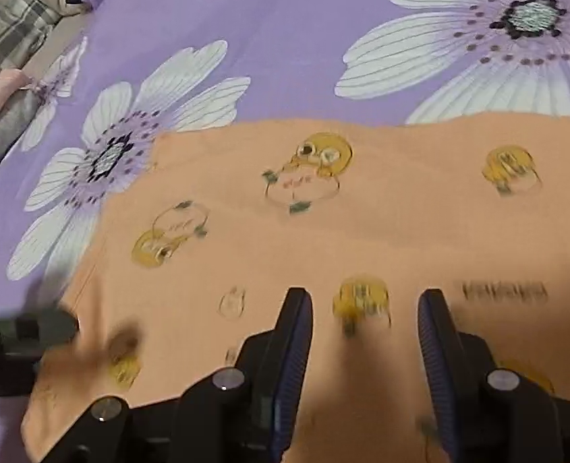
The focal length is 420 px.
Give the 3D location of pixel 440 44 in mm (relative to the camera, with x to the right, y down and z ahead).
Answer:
(95, -118, 229)

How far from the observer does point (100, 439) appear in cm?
6.3

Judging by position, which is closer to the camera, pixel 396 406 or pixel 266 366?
pixel 266 366

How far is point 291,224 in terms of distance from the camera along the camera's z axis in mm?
193

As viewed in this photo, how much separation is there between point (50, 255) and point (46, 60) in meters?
0.521

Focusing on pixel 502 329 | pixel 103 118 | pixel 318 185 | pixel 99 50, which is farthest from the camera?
pixel 99 50

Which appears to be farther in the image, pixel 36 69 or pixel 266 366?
pixel 36 69

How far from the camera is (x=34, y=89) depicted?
1.663ft

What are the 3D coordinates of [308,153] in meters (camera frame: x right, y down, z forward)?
(0.012, -0.040, 0.211)

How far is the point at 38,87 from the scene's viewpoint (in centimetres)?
54.7

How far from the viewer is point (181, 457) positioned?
59 mm

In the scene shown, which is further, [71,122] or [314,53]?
[71,122]

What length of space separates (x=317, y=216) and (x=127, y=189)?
171 mm

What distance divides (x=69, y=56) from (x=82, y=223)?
1.284ft

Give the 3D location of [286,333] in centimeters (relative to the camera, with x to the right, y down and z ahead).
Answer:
(0.0, 2.4, 9.5)

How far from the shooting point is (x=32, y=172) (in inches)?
15.58

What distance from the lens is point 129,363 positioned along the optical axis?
190mm

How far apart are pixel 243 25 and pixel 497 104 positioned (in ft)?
0.794

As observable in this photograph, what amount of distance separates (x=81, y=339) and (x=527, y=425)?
22.7cm

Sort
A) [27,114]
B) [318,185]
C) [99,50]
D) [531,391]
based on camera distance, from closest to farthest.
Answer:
[531,391] < [318,185] < [99,50] < [27,114]

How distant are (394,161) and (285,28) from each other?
0.605 ft

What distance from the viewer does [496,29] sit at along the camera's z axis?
214mm

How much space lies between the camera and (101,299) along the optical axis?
0.727 feet
